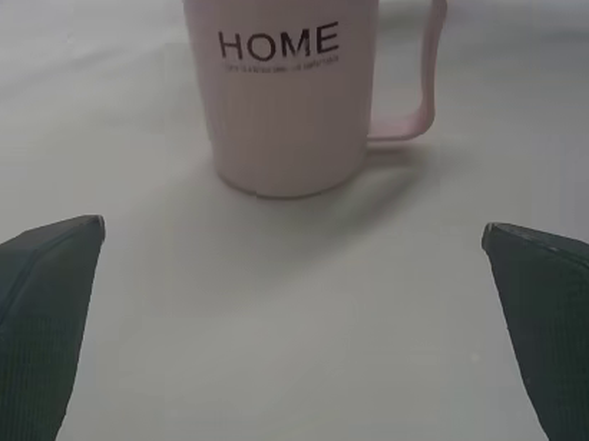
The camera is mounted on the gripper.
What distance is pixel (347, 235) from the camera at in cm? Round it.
22cm
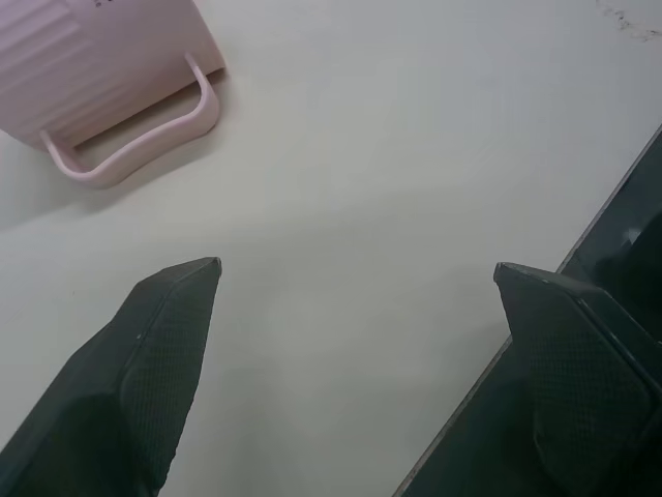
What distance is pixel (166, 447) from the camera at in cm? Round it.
7cm
